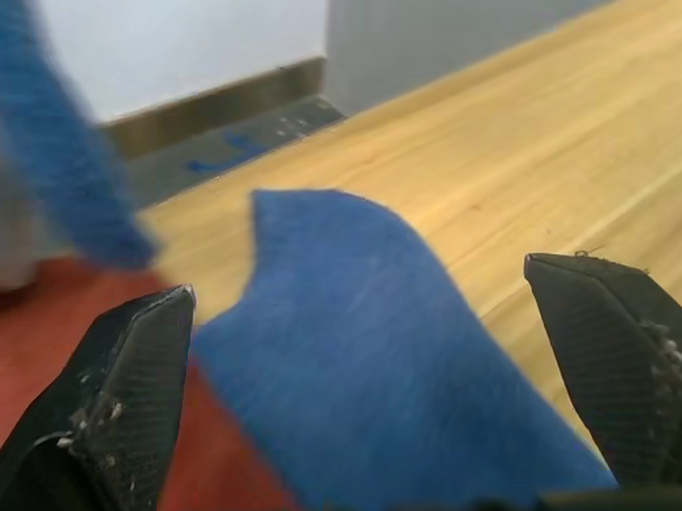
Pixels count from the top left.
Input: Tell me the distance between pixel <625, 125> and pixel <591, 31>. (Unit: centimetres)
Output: 6.9 centimeters
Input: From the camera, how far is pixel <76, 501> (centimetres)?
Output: 6.1 centimeters
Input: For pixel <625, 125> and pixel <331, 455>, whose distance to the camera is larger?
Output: pixel <625, 125>
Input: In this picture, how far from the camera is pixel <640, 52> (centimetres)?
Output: 27.1 centimeters
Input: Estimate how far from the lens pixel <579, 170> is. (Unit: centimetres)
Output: 22.7 centimeters
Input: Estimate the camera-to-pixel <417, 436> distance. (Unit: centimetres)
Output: 15.3 centimeters
